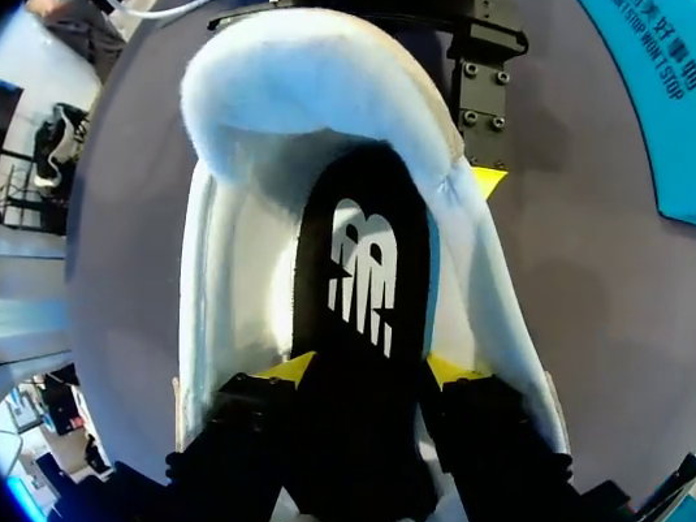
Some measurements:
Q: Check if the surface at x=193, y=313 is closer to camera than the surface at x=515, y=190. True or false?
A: true
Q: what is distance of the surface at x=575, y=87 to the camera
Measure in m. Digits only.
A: 0.117
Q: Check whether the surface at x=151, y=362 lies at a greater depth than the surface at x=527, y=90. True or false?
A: true
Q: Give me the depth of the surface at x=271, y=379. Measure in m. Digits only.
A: 0.082
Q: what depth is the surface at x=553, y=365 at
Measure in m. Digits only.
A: 0.121
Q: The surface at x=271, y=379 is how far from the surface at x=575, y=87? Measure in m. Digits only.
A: 0.256
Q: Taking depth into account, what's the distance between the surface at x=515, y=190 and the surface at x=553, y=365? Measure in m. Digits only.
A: 0.107
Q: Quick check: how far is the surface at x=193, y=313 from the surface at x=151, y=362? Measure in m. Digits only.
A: 0.180
